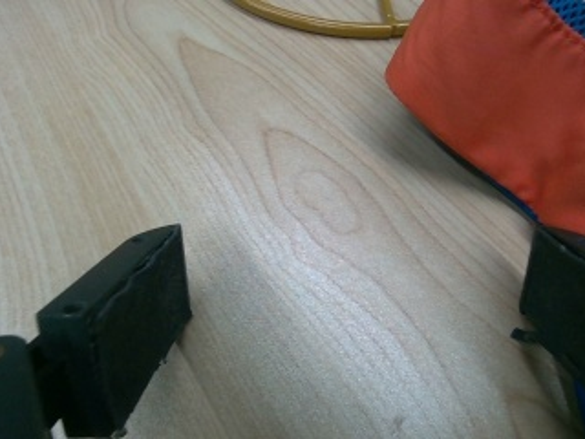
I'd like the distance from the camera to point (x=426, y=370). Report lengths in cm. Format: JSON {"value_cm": 9.0}
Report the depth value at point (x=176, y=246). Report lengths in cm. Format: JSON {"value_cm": 8.3}
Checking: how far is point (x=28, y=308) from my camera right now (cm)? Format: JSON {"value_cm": 10.5}
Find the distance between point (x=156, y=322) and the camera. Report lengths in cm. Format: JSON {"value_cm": 7.5}
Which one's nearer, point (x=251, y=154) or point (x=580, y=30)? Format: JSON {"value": "point (x=580, y=30)"}
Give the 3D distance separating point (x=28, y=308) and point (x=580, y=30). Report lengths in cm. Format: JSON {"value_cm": 15.0}
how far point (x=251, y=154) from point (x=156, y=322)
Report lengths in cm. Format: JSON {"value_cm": 6.4}
